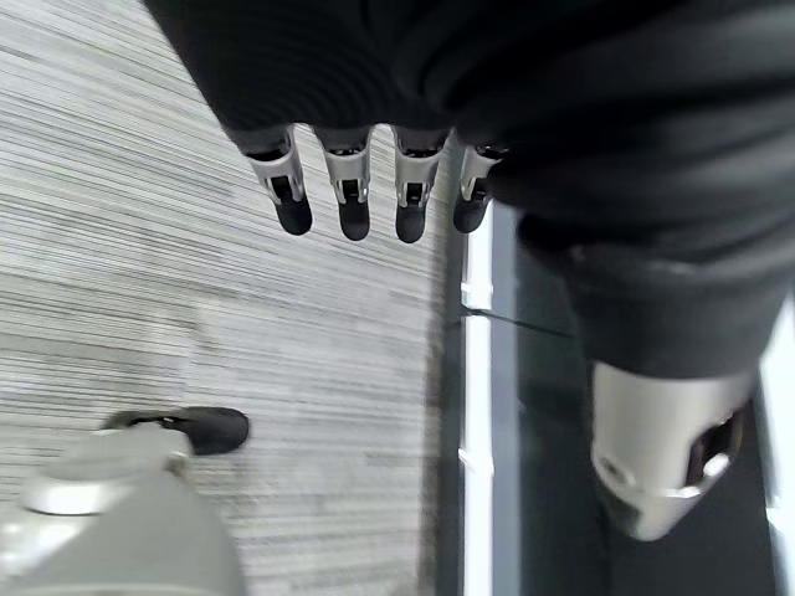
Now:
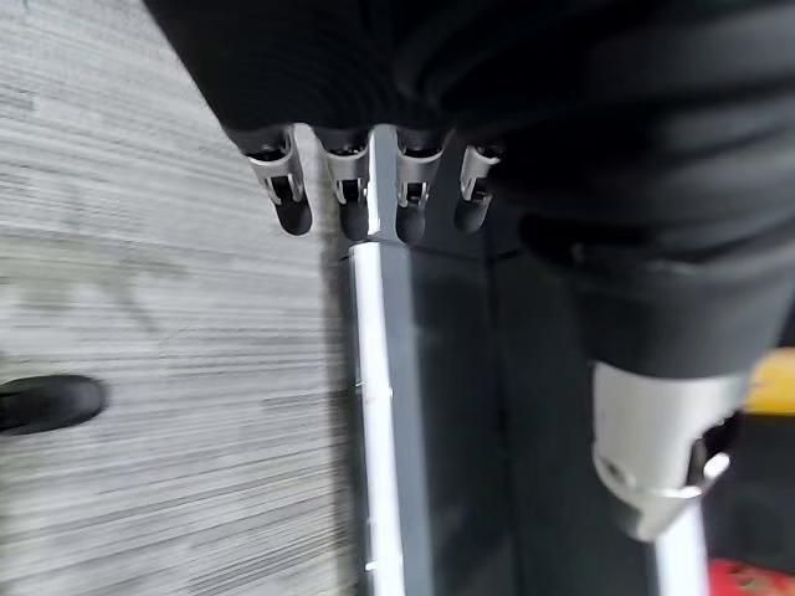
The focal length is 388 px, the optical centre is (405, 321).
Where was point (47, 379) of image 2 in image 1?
[209, 410]
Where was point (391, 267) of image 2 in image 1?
[499, 341]
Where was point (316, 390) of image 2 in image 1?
[412, 450]
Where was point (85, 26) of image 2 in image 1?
hidden
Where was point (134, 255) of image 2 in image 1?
[286, 313]
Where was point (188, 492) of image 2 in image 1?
[296, 530]
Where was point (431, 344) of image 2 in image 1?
[531, 419]
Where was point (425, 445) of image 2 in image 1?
[520, 523]
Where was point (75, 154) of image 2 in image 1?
[256, 231]
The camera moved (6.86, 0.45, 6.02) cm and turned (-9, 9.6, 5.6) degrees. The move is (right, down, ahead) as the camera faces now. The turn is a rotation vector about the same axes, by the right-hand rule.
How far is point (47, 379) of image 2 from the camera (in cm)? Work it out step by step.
In image 1: (209, 410)
Lens distortion: small
With the camera's turn undone = (209, 410) rotated by (9, -9.6, -5.6) degrees = (134, 377)
Shift in x = 134 - 47 = 87 px
Pixels from centre = 134 - 405 = -271 px
Depth = (focal length * move right - pixels from centre * move ahead) / shift = (388 * 6.86 - (-271) * 6.02) / 87 = (2661.68 - (-1631.42)) / 87 = 4293.1 / 87 = 49.3 cm
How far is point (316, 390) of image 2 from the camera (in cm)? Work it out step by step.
In image 1: (412, 450)
Lens distortion: small
With the camera's turn undone = (412, 450) rotated by (9, -9.6, -5.6) degrees = (357, 388)
Shift in x = 357 - 316 = 41 px
Pixels from centre = 357 - 405 = -48 px
Depth = (focal length * move right - pixels from centre * move ahead) / shift = (388 * 6.86 - (-48) * 6.02) / 41 = (2661.68 - (-288.96)) / 41 = 2950.64 / 41 = 72.0 cm
